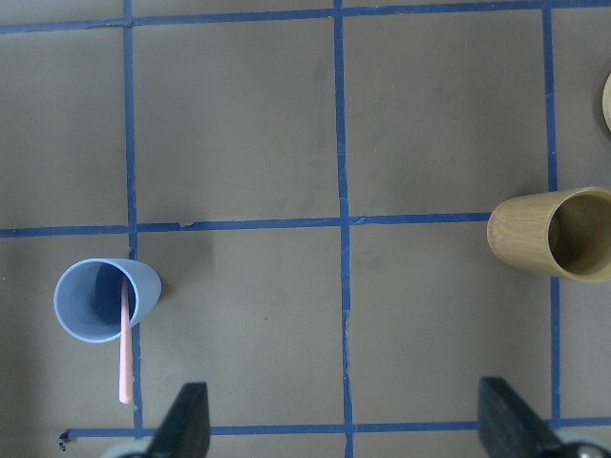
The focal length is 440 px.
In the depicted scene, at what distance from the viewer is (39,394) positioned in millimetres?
522

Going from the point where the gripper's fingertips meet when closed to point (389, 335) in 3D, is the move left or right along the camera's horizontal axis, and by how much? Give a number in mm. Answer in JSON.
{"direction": "right", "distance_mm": 82}

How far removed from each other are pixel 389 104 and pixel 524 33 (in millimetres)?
171

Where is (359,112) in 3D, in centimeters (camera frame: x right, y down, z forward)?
(5.9, -13.3, 50.6)

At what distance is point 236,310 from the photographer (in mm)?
514

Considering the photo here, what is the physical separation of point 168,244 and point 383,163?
0.867 feet

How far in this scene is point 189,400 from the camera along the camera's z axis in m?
0.130

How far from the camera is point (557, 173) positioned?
50.2 centimetres

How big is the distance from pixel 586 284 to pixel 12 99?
69.5 centimetres

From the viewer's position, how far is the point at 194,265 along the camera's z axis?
51.4 cm

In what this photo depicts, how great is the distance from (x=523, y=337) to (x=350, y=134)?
0.999 ft

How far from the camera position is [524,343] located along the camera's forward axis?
0.506 meters

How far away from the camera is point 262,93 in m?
0.508

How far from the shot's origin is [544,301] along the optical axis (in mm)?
504

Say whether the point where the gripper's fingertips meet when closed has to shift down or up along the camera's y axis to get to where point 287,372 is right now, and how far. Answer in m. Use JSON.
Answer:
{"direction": "down", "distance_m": 0.108}

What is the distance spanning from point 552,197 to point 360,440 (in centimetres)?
33.5

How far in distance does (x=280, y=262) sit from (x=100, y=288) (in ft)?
0.655

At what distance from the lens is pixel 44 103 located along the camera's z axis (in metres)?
0.515

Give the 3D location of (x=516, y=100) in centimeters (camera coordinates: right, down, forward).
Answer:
(23.6, -14.5, 50.1)

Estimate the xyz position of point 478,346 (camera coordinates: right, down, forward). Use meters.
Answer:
(0.196, 0.135, 0.507)

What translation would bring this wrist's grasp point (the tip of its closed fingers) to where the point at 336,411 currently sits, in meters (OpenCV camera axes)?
(0.022, 0.153, 0.352)

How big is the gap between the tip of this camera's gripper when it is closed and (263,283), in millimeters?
357
